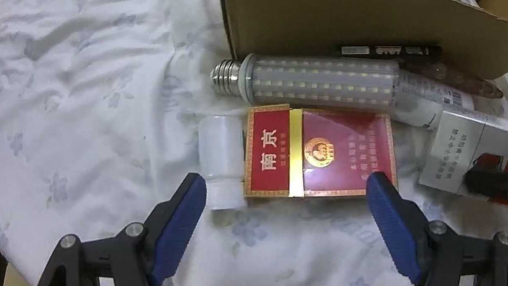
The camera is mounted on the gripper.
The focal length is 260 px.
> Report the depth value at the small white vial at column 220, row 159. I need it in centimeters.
14.1 centimeters
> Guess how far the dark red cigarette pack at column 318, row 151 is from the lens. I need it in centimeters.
14.8 centimeters
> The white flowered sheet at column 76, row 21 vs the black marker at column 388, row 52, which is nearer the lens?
the black marker
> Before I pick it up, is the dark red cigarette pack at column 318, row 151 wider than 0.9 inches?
yes
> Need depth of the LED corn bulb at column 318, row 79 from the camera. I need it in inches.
5.8 inches
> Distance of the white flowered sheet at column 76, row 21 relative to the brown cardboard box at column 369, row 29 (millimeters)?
274 millimeters
